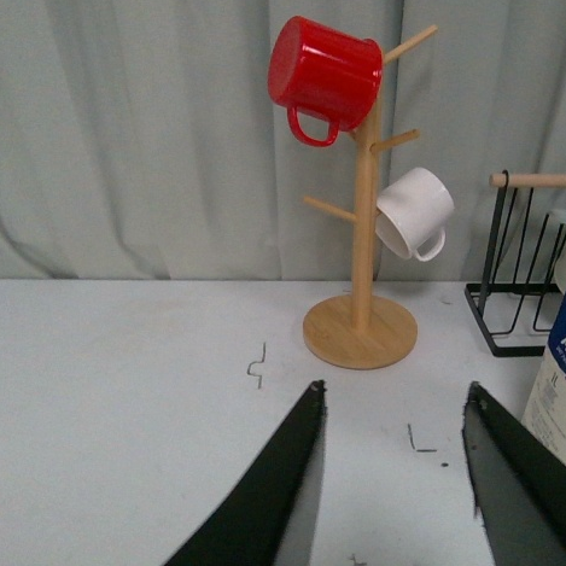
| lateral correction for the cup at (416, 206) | Right |
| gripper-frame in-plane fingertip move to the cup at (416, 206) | Right: 2.5 inches, down: 3.9 inches |
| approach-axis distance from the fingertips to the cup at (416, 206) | 14.3 inches |
